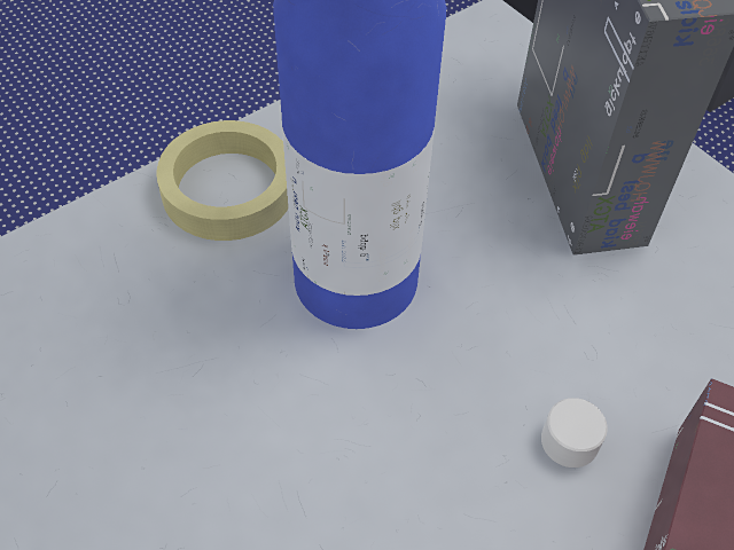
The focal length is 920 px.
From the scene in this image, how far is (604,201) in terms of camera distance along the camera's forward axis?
62.1cm

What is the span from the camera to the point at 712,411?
1.697 ft

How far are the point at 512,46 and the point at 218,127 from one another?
0.277 m

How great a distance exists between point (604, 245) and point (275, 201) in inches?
9.49

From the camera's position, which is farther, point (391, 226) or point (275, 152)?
point (275, 152)

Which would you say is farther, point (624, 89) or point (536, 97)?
point (536, 97)

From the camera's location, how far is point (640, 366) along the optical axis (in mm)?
612

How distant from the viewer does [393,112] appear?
47.0 cm

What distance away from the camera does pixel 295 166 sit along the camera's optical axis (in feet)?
1.717

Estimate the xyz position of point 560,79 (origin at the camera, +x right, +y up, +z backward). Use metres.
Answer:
(0.137, 0.139, -0.649)

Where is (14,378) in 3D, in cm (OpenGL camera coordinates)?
(-22.9, -6.7, -59.9)

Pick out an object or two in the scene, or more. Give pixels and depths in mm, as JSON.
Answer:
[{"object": "box", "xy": [619, 107], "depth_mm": 551}, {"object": "cylinder", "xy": [574, 432], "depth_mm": 554}]

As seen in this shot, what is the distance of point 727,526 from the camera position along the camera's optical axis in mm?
477

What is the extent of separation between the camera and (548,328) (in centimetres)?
62.9

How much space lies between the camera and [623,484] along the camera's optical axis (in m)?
0.562

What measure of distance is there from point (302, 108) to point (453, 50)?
0.358m

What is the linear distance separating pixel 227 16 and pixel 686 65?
1858 mm
